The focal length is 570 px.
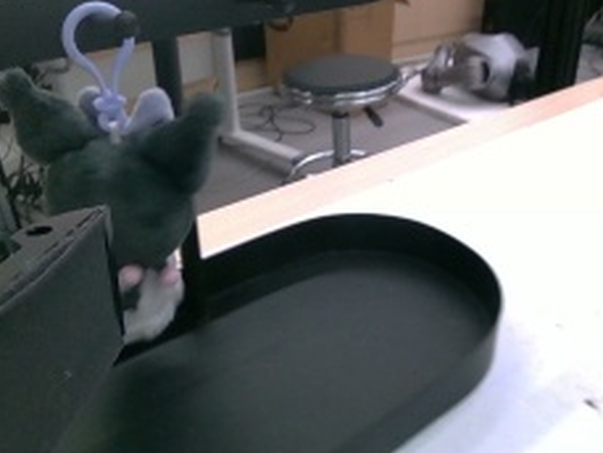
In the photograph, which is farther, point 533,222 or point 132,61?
point 132,61

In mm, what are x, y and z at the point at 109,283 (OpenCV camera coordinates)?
(-30, 9, 92)

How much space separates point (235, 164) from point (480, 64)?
1154 mm

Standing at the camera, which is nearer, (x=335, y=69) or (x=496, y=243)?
(x=496, y=243)

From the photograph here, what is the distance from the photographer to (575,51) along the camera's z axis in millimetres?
1443

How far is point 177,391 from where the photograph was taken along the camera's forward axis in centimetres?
30.1

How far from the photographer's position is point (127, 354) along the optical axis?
0.324 metres

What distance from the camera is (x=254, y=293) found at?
0.365 metres

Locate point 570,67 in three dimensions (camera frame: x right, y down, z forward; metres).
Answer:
(0.715, -0.423, 1.458)

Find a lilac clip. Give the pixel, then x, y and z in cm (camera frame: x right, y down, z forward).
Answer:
(98,43), at (-8.1, -7.3, 23.0)

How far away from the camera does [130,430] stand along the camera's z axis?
0.280 meters

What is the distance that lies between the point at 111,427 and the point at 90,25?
0.184m

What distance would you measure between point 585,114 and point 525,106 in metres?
0.101

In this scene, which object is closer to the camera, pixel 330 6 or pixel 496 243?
pixel 330 6

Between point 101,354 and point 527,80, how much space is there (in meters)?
2.587

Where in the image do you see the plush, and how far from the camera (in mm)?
(125, 167), 253 mm

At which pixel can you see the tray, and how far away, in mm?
(356,319), 341 mm

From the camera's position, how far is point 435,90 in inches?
102.57

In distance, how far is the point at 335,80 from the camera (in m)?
1.402

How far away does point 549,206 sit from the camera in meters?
0.447
